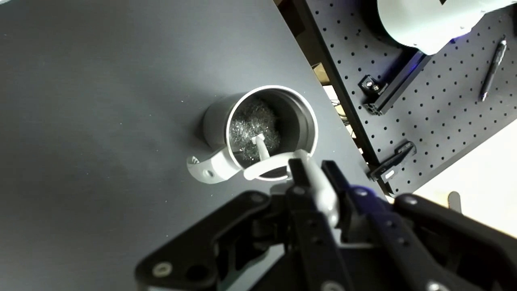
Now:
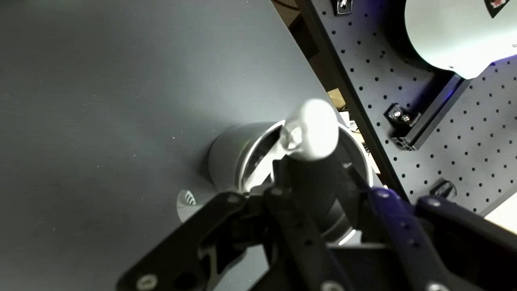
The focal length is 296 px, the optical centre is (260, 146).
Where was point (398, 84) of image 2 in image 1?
[371, 59]
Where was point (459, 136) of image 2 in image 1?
[421, 104]
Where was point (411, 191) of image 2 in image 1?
[378, 149]
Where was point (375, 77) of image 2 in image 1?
[351, 52]
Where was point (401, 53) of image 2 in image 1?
[374, 32]
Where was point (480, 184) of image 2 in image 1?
[437, 145]
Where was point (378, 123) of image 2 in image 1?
[353, 92]
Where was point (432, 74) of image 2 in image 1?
[401, 51]
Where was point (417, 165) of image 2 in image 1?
[385, 128]
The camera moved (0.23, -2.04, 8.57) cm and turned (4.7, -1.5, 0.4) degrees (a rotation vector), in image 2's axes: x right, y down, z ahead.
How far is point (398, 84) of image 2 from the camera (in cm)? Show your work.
In image 1: (371, 59)
Lens distortion: small
Without the rotation = (371, 59) rotated by (-4.7, 1.5, -0.4) degrees = (377, 83)
Disparity in x = 377 − 398 = -21 px
Pixels from centre = 377 − 260 = 117 px
Depth = (focal length × move right − pixels from centre × move ahead) / disparity = (296 × 0.23 − 117 × 8.57) / (-21) = (68.08 − 1002.69) / (-21) = -934.61 / (-21) = 44.5 cm
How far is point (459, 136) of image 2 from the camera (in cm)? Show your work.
In image 1: (421, 104)
Lens distortion: small
Without the rotation = (421, 104) rotated by (-4.7, 1.5, -0.4) degrees = (430, 127)
Disparity in x = 430 − 459 = -29 px
Pixels from centre = 430 − 260 = 170 px
Depth = (focal length × move right − pixels from centre × move ahead) / disparity = (296 × 0.23 − 170 × 8.57) / (-29) = (68.08 − 1456.9) / (-29) = -1388.82 / (-29) = 47.9 cm
